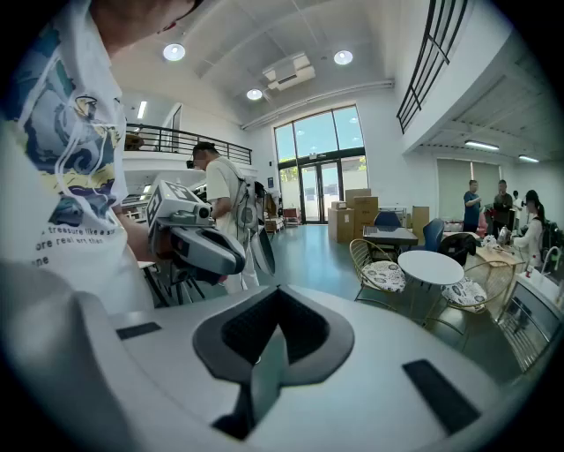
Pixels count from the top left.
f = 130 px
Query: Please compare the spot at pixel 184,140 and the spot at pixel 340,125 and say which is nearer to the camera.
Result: the spot at pixel 184,140
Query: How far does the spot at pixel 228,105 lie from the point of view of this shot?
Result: The camera is 10.9 feet from the spot at pixel 228,105.
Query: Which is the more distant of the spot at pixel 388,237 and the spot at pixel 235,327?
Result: Probably the spot at pixel 388,237.
